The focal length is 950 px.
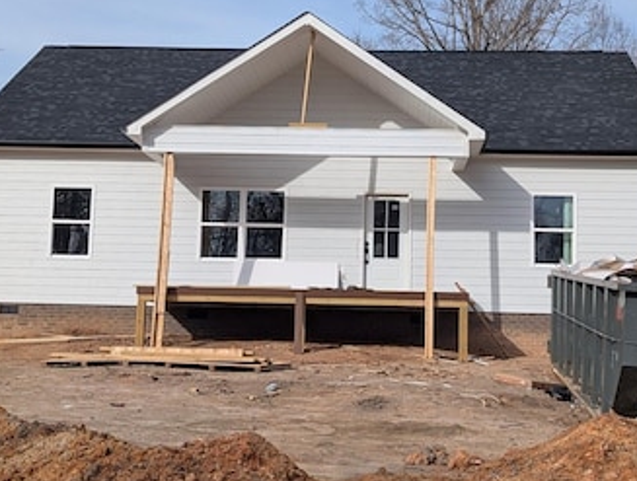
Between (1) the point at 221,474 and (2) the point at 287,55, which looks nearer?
(1) the point at 221,474

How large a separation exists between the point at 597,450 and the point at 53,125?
14.7 meters

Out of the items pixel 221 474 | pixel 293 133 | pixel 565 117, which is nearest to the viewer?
pixel 221 474

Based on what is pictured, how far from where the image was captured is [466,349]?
1625 cm

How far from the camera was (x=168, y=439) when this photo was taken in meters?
8.98

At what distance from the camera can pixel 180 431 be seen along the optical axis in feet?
31.0

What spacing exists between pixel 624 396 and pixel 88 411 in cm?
564

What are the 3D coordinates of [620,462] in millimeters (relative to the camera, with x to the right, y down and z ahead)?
(2063, 1515, 6449)

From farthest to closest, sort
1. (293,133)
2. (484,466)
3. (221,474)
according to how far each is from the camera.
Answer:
1. (293,133)
2. (484,466)
3. (221,474)

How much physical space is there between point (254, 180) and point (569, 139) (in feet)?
19.9

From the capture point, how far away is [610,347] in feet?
29.8

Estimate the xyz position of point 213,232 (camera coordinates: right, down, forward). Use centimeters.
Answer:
(-201, -16, 1821)

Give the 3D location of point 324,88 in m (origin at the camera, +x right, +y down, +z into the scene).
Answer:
(0.12, -2.92, 18.07)

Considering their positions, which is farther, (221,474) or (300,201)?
(300,201)

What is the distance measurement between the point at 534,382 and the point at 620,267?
2.48 m

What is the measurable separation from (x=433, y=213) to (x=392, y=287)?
2528mm

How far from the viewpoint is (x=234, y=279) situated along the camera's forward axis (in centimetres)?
1796

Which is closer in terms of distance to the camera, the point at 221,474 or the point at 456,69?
the point at 221,474

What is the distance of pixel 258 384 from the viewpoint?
41.3ft

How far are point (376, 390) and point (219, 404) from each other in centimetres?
206

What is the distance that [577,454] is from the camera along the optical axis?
6750 mm

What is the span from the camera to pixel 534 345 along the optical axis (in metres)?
17.5

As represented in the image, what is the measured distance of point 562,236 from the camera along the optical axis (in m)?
17.7
